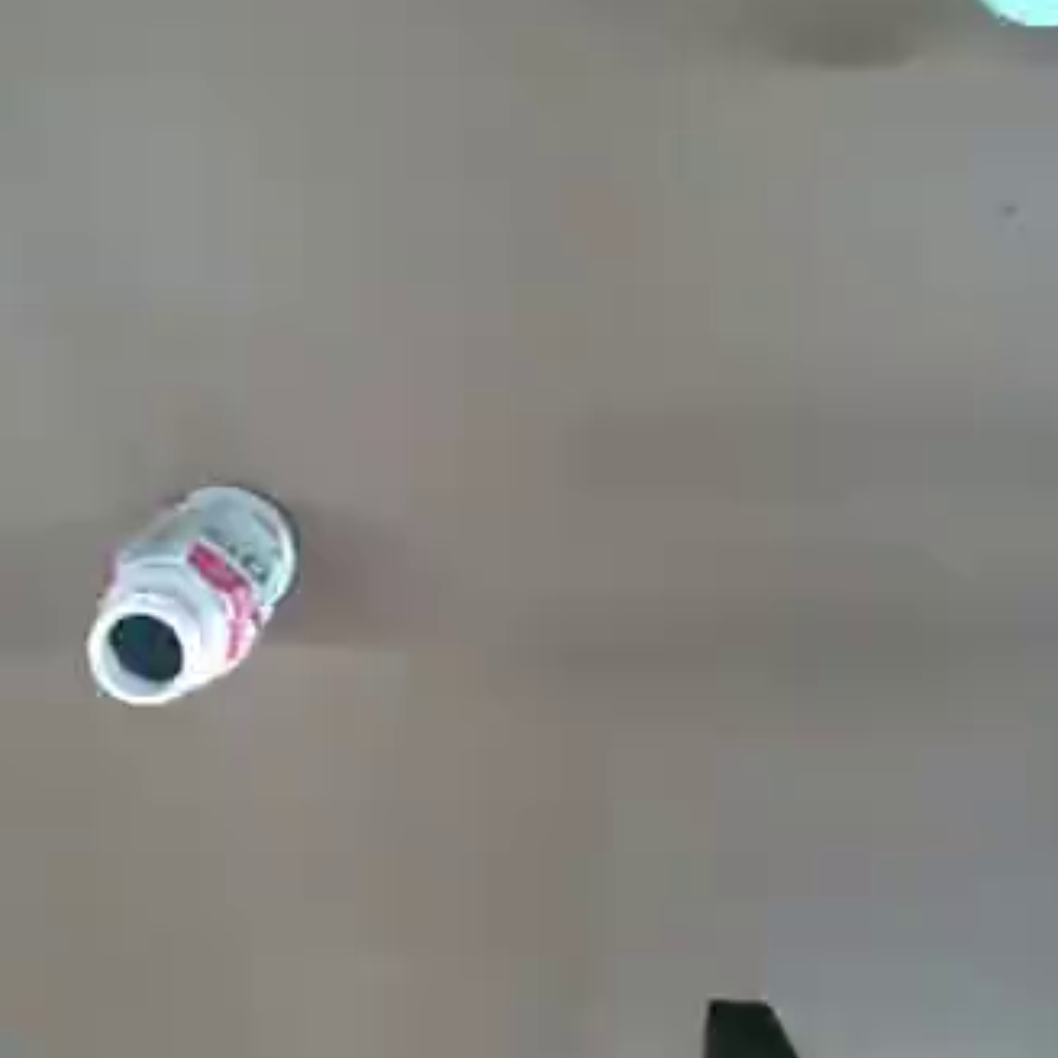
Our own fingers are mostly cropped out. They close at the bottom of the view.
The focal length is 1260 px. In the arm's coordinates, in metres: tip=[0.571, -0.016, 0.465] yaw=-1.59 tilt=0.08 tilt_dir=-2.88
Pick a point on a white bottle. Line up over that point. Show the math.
White bottle: pixel (201, 578)
Where the gripper would land: (390, 523)
Gap right in the image ≈ -0.067 m
Gap up in the image ≈ 0.002 m
Image right, in the arm's axes = (cos(yaw), sin(yaw)) = (cos(-1.59), sin(-1.59)) = (-0.019, -1.000)
Image up, in the arm's axes = (-sin(yaw), cos(yaw)) = (1.000, -0.019)
Move = gap right × image right + gap up × image up = -0.067 × (-0.019, -1.000) + 0.002 × (1.000, -0.019) = (0.003, 0.067) m
Goal = tip + move = (0.571, -0.016) + (0.003, 0.067) = (0.574, 0.051) m
Distance to move = √(0.003² + 0.067²) = 0.067 m
Already lined up (within 0.02 m)? 0.067 ≥ 0.02, so no
